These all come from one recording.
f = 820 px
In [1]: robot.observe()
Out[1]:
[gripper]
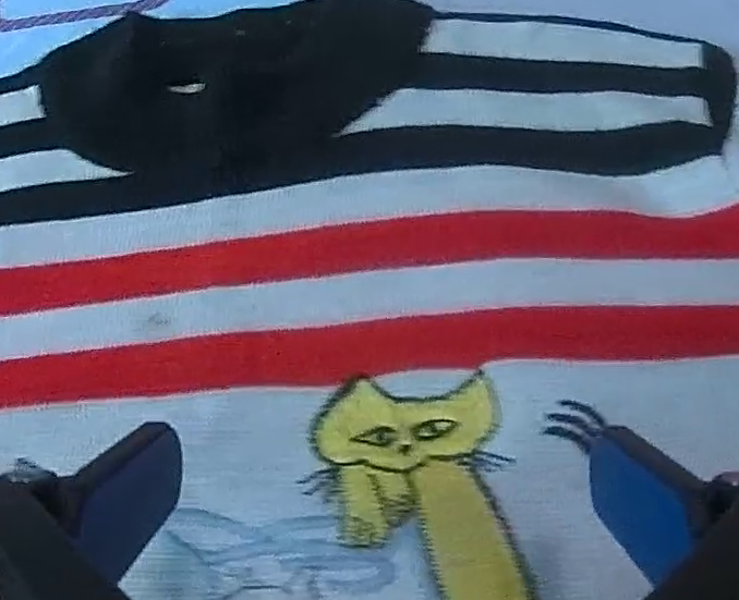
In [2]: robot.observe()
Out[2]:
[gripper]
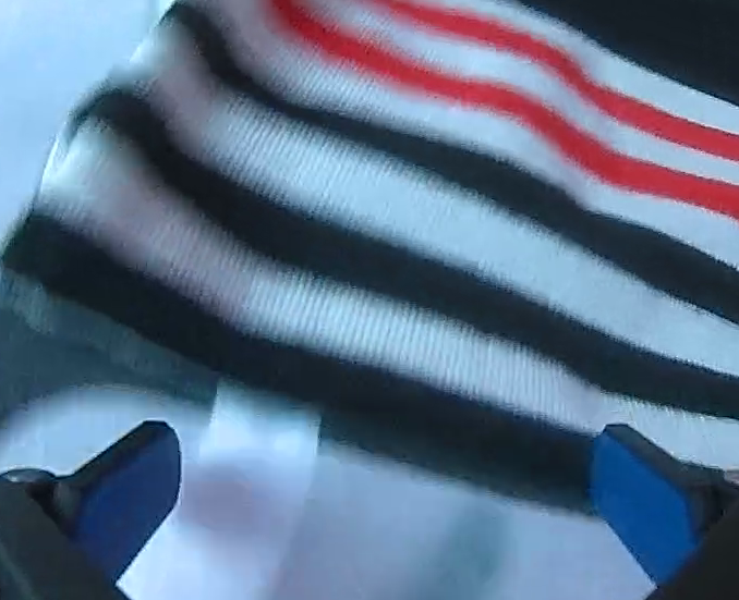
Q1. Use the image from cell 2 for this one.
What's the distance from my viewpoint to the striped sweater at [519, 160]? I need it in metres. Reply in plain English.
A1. 0.219 metres from the camera.

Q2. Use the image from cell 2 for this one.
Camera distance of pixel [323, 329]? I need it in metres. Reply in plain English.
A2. The depth is 0.181 metres.

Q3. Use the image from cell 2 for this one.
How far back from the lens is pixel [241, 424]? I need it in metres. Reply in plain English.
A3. 0.164 metres, roughly.

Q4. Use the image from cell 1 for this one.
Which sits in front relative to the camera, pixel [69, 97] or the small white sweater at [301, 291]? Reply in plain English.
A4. Should be the small white sweater at [301, 291].

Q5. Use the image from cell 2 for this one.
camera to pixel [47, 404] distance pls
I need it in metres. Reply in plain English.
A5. Looks like 0.152 metres.

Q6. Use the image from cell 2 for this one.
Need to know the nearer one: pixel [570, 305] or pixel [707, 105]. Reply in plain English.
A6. The closer one is pixel [570, 305].

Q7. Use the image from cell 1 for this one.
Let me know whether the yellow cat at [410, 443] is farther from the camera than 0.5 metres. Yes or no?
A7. no

